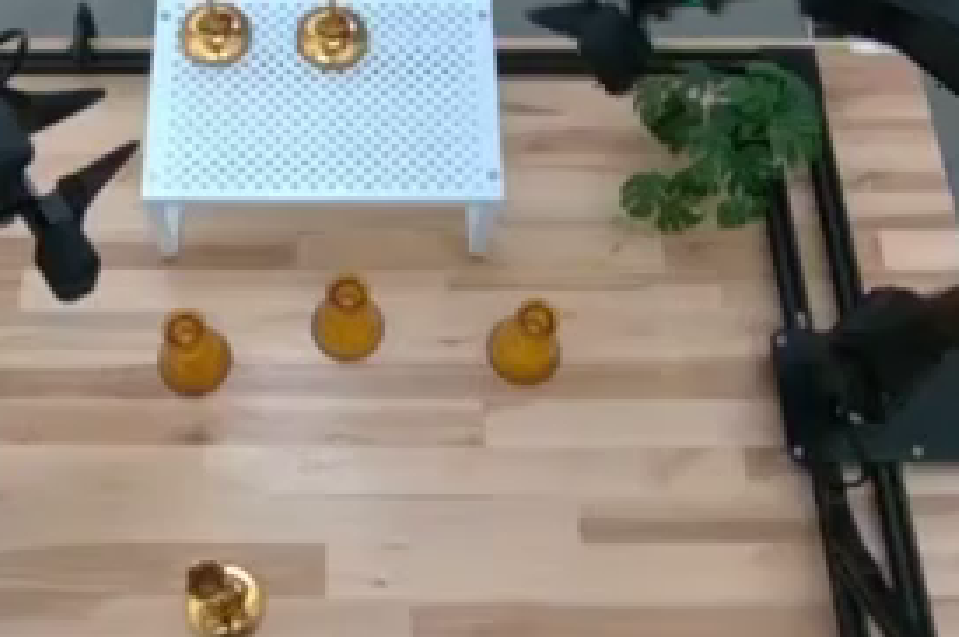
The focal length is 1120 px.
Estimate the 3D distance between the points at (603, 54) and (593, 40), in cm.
1.2
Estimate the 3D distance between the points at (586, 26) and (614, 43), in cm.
2.7
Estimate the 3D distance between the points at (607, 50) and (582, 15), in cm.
4.2
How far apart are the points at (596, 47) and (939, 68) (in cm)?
21.7
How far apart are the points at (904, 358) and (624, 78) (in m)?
0.330
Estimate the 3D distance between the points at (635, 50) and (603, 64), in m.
0.030
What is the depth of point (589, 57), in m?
0.804
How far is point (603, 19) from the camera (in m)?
0.801
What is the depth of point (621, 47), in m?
0.800
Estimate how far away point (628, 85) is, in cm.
81.7
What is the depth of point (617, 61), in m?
0.801
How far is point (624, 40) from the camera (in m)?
0.804
